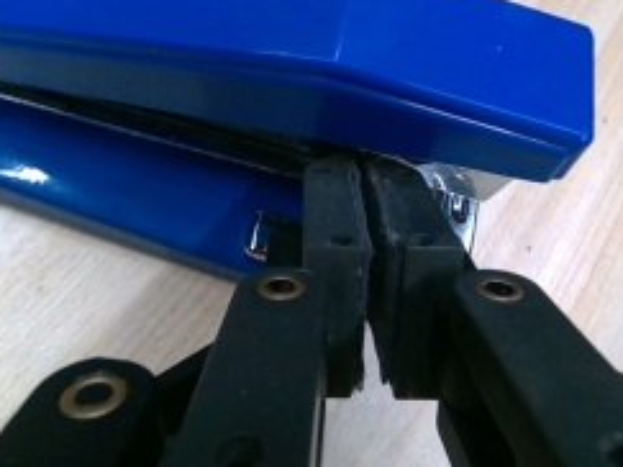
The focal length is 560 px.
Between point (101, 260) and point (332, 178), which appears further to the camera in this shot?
point (101, 260)

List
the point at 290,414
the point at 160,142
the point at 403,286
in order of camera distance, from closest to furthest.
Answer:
1. the point at 290,414
2. the point at 403,286
3. the point at 160,142

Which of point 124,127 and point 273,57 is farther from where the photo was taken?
point 124,127

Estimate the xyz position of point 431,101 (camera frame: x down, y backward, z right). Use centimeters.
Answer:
(-1.9, -7.8, 1.7)

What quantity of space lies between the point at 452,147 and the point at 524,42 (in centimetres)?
2.0

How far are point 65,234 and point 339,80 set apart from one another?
0.069 meters

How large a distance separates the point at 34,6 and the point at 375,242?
0.064 metres

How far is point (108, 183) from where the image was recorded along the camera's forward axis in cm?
11.4

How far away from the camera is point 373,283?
87 mm

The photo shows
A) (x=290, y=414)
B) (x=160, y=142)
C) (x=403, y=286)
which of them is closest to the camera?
(x=290, y=414)

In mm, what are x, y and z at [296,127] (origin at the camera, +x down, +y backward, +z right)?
(-17, -87, -2)

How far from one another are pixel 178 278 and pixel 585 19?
14.8cm

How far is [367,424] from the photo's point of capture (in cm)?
11.9

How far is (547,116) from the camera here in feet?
0.261

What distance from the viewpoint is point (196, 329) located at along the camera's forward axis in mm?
117

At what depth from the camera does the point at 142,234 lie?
0.113 metres

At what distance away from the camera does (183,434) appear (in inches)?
2.09

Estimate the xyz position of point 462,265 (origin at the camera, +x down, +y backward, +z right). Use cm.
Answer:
(0.5, -8.0, 2.2)

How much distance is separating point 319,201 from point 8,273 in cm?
6.8

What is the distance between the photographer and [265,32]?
0.080 metres

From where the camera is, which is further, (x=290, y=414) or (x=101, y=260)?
(x=101, y=260)

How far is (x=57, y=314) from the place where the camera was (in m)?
0.112

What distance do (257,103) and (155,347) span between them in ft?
0.185
